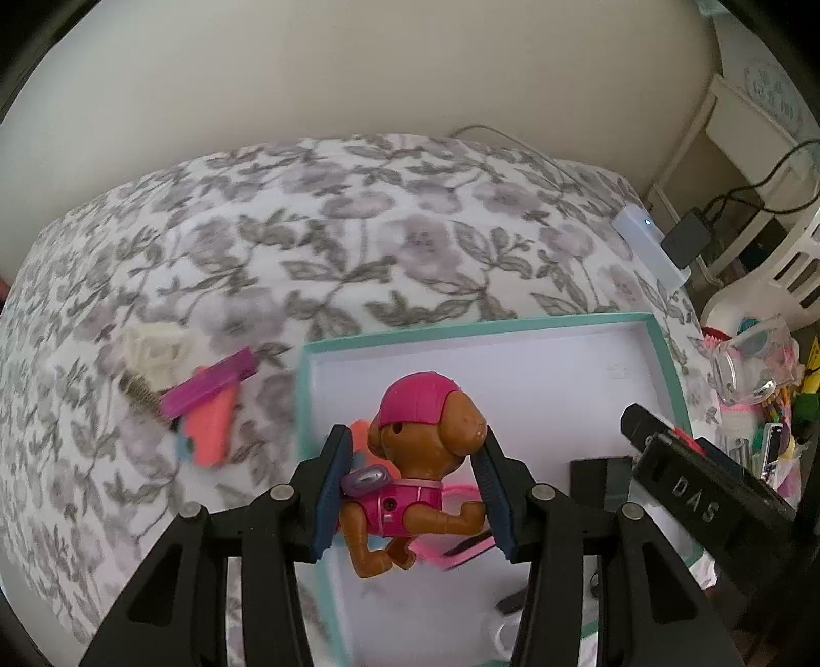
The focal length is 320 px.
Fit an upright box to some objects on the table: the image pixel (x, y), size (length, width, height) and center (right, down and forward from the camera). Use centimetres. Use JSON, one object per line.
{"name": "coral plastic object", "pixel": [208, 424], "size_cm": [6.2, 3.5, 2.0], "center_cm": [-13.9, 6.0, 18.2]}

